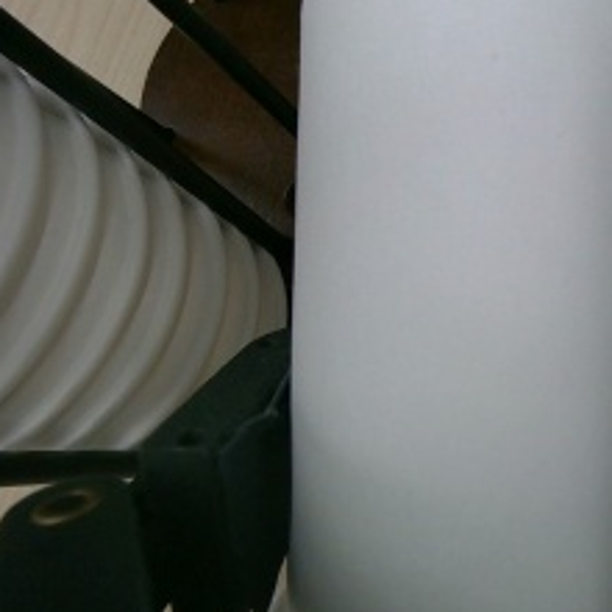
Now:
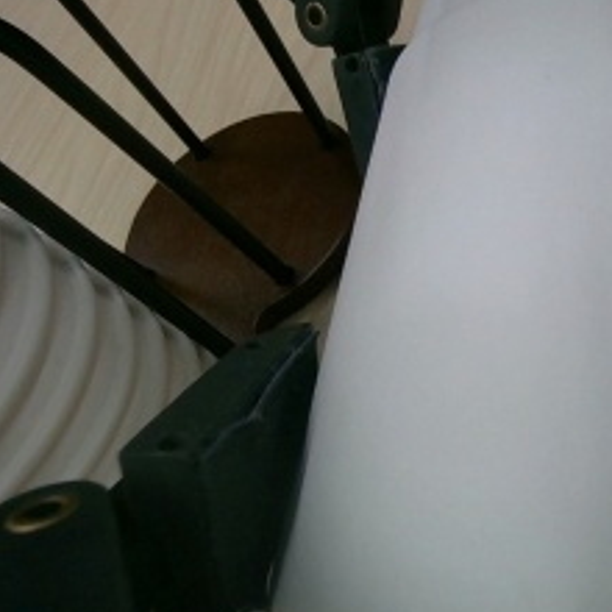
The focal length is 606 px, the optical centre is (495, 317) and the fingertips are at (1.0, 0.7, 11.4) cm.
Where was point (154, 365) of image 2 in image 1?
[171, 240]
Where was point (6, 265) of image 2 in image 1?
out of view
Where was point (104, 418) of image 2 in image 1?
[118, 298]
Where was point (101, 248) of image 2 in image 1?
[108, 100]
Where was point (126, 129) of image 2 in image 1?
out of view
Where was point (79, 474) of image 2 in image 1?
[94, 361]
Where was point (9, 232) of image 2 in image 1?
out of view
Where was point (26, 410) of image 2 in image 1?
[27, 286]
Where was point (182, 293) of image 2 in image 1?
[203, 158]
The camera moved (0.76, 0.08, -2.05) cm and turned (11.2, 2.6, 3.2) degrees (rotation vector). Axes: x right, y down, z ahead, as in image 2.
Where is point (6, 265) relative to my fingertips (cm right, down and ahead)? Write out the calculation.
Match in image 1: out of view, so can't triangulate
Estimated depth ≈ 12.3 cm
Right of the camera = (x - centre x) * depth / focal length = (6 - 495) * 12.3 / 606 = -9.9 cm
Down from the camera = (y - centre y) * depth / focal length = (265 - 317) * 12.3 / 606 = -1.1 cm
Offset = (right, down, depth) - fingertips = (-9.9, -1.1, 12.3) - (1.0, 0.7, 11.4) = (-10.9, -1.8, 0.9) cm
Between the fingers? no
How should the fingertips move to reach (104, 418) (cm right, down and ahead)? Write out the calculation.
Match in image 1: (118, 298)
Lens distortion: small
With the camera's turn undone = (118, 298) rotated by (-11.2, -2.6, -3.2) degrees = (75, 442)
Disparity in x = 75 - 104 = -29 px
Pixels from centre = 75 - 495 = -420 px
Depth = (focal length * move right - pixels from centre * move ahead) / disparity = (606 * 0.76 - (-420) * (-2.05)) / (-29) = (460.56 - 861) / (-29) = -400.44 / (-29) = 13.8 cm
Right of the camera = (x - centre x) * depth / focal length = (104 - 495) * 13.8 / 606 = -8.9 cm
Down from the camera = (y - centre y) * depth / focal length = (418 - 317) * 13.8 / 606 = 2.3 cm
Offset = (right, down, depth) - fingertips = (-8.9, 2.3, 13.8) - (1.0, 0.7, 11.4) = (-9.9, 1.6, 2.4) cm
Between the fingers? no
